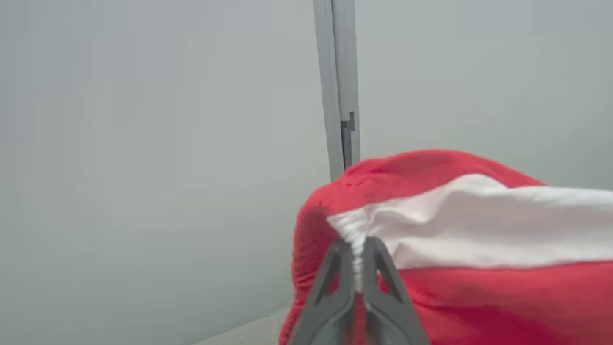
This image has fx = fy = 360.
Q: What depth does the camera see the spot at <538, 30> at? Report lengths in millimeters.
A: 735 millimetres
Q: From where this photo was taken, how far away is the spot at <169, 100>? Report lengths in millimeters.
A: 545 millimetres
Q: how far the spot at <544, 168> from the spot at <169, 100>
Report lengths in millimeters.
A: 901 millimetres
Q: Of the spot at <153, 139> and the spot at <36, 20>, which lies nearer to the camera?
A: the spot at <36, 20>
